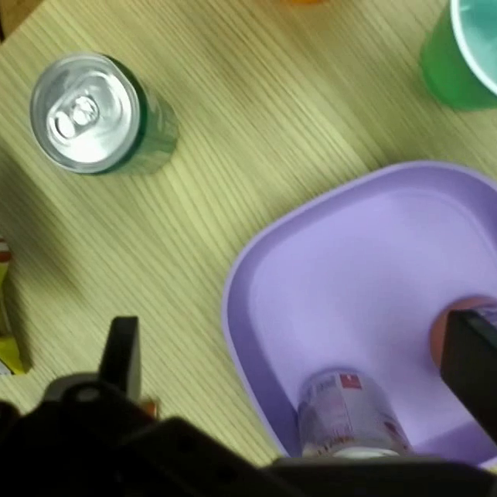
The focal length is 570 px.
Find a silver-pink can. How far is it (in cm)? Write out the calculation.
Location: (347, 420)
Edges: (298, 418), (392, 411)
Span in the image = √((392 − 298)² + (418 − 411)²) = 94 px
Actual span ≈ 5.4 cm
Distance = focal length × actual span ÷ span in the image = 570 × 5.4 ÷ 94 = 32.7 cm
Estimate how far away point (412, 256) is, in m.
0.35
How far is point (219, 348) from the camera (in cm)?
37.8
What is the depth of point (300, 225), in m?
0.35
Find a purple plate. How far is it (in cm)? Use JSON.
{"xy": [413, 240], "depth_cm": 34.9}
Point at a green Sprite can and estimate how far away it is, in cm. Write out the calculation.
Location: (103, 122)
Edges: (103, 56), (103, 173)
Span in the image = 173 − 56 = 117 px
Actual span ≈ 5.2 cm
Distance = focal length × actual span ÷ span in the image = 570 × 5.2 ÷ 117 = 25.3 cm
